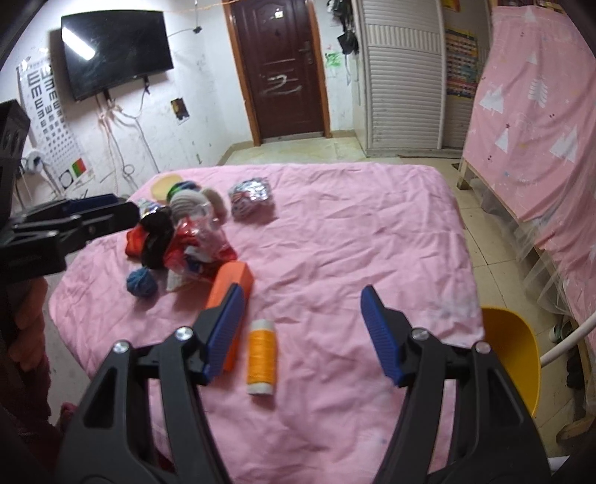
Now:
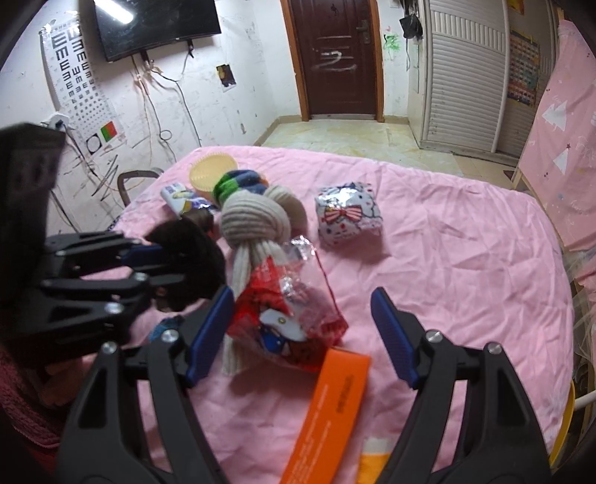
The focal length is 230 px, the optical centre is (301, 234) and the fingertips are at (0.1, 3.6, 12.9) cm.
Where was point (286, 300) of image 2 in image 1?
[198, 238]
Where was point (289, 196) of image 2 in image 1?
[210, 191]
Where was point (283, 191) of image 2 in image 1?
[207, 188]
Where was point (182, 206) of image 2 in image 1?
[144, 212]
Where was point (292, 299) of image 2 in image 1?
[201, 238]
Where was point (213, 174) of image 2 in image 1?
[166, 188]
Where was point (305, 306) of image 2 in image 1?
[209, 242]
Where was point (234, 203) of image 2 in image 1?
[175, 197]
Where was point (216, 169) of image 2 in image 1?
[168, 185]
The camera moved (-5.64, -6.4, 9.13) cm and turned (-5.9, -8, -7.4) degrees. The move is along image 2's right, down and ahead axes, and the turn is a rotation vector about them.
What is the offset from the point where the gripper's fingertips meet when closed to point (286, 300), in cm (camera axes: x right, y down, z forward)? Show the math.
Same point in image 1: (198, 238)
Lens distortion: small
With the camera's turn undone = (198, 238) rotated by (5.9, 8, 7.4) degrees = (236, 204)
Shift in y = 204 - 300 = -96 px
Pixels from centre = 204 - 234 = -30 px
Depth = (focal length * move down - pixels from centre * move ahead) / shift = (230 * (-6.4) - (-30) * 9.13) / (-96) = (-1472 - (-273.9)) / (-96) = -1198.1 / (-96) = 12.5 cm
Right of the camera = (x - centre x) * depth / focal length = (286 - 301) * 12.5 / 230 = -0.8 cm
Down from the camera = (y - centre y) * depth / focal length = (300 - 234) * 12.5 / 230 = 3.6 cm
From the fingertips = (right, down, depth) - fingertips = (-0.8, 3.6, 12.5) - (0.1, 3.6, 12.9) = (-0.9, 0.0, -0.4) cm
Between the fingers? yes
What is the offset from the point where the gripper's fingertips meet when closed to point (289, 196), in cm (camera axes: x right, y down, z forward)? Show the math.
Same point in image 1: (210, 191)
Lens distortion: too large to triangulate
Depth: about 18.2 cm
Right of the camera = (x - centre x) * depth / focal length = (289 - 301) * 18.2 / 230 = -0.9 cm
Down from the camera = (y - centre y) * depth / focal length = (196 - 234) * 18.2 / 230 = -3.0 cm
From the fingertips = (right, down, depth) - fingertips = (-0.9, -3.0, 18.2) - (0.1, 3.6, 12.9) = (-1.0, -6.6, 5.3) cm
Between the fingers? no
